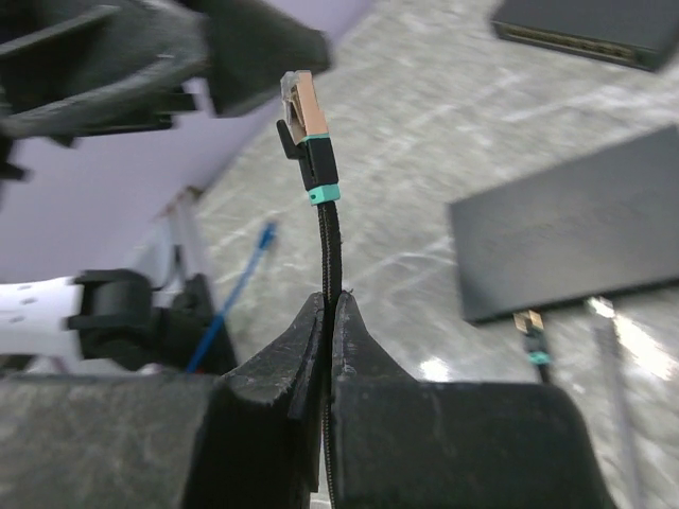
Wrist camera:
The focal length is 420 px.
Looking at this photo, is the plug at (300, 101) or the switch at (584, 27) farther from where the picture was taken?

the switch

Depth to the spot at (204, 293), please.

534 mm

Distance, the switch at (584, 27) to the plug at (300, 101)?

312 mm

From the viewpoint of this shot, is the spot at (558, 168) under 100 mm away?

no

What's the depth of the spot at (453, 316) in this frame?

330 mm

